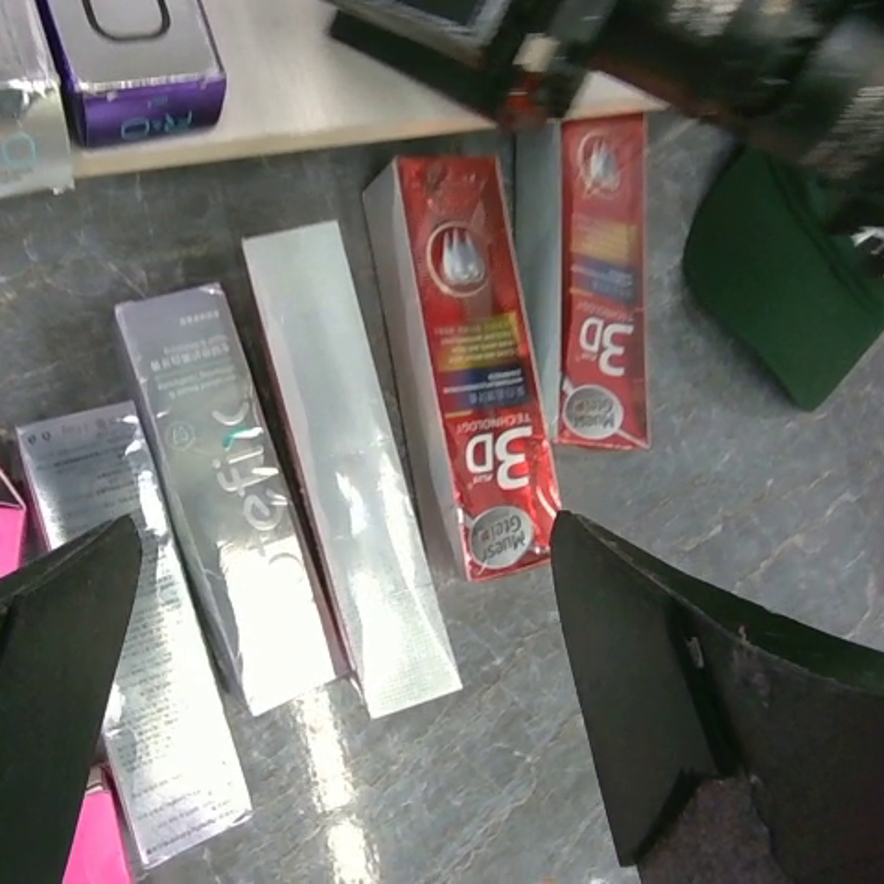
Left or right: in which direction does the cream board at (301, 93) need to move to be horizontally centred, with the camera kept still? Return JSON.
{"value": "right"}

Relative position in the image: is the red toothpaste box at (477, 441) right or left of the cream board at (301, 93)? Return JSON.
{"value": "right"}

To land on the cream board at (301, 93), should the red toothpaste box at (477, 441) move up or down on screen? Return JSON.
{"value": "up"}

Should the robot move its gripper left or right to get away from the silver toothpaste box at (314, 330)? Return JSON.
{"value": "right"}

